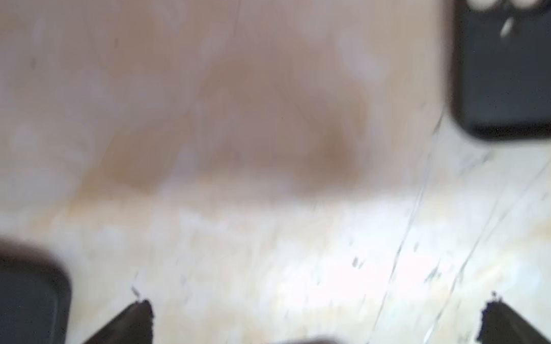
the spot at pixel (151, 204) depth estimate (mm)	157
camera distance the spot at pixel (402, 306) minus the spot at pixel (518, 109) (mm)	26
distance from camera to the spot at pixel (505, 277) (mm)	149
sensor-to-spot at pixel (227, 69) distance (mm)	141
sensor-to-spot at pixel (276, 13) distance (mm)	134
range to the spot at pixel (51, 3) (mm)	142
